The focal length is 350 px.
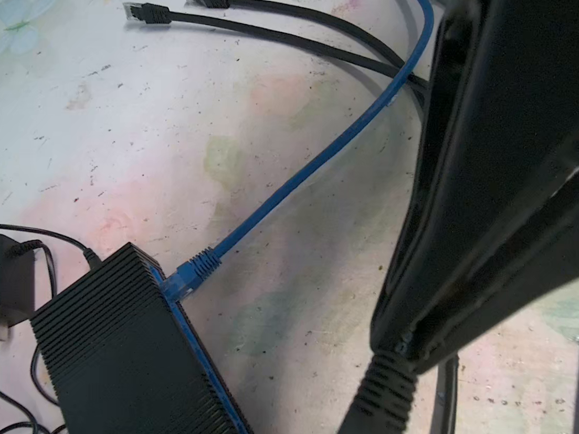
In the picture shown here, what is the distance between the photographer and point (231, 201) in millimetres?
244

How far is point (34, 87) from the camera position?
1.217ft

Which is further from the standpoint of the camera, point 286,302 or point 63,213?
point 63,213

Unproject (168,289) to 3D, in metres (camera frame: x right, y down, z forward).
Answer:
(-0.066, 0.039, 0.201)

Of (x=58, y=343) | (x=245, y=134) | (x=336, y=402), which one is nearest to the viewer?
(x=336, y=402)

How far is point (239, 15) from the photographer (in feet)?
1.123

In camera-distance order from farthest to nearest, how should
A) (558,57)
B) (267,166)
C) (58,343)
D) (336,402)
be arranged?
(267,166)
(58,343)
(336,402)
(558,57)

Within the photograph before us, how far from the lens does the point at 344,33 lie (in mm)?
294

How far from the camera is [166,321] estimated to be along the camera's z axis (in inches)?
7.18

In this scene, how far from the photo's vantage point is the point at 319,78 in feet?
0.912

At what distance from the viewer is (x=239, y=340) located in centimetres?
19.4

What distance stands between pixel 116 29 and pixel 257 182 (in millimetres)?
242

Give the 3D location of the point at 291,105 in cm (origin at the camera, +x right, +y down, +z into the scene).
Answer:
(0.3, -7.3, 27.2)

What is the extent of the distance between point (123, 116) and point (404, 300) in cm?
30.7

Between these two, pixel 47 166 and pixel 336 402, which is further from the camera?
pixel 47 166

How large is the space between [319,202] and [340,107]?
0.073 metres

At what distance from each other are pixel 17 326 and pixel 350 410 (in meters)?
0.258

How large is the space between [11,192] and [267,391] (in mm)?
265

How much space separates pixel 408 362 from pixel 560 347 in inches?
5.04

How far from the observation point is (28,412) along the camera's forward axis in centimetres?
19.5

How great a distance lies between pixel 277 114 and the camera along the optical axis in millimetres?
272

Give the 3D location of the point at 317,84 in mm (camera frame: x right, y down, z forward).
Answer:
(22, -88, 275)
